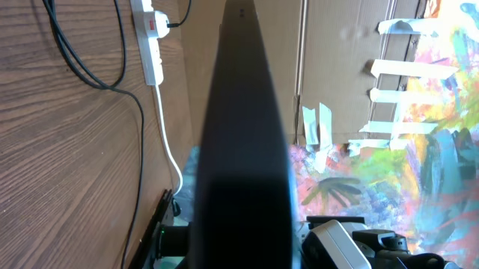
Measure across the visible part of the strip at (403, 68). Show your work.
True size ~ 33.7 cm
Endpoints: (371, 68), (456, 70)
Apparent size = sqrt((456 - 371)**2 + (70 - 68)**2) = 85 px
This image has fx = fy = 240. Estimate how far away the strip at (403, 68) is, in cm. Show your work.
Distance from the camera = focal length * true size / apparent size = 240 * 33.7 / 85 = 95.2 cm
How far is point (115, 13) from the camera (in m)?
0.42
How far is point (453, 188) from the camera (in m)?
1.16
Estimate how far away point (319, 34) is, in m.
0.88
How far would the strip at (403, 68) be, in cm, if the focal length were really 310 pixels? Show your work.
Distance from the camera = focal length * true size / apparent size = 310 * 33.7 / 85 = 122.9 cm
